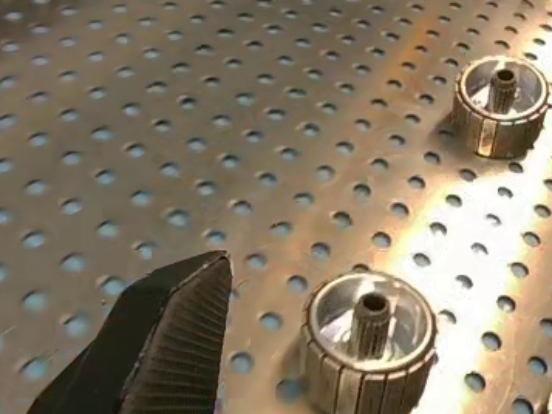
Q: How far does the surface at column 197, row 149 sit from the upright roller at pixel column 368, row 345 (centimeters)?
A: 10.4
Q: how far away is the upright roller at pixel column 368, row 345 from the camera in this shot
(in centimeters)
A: 15.6
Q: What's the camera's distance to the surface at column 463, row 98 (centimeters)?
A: 22.1
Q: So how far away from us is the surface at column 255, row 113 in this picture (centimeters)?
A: 23.5
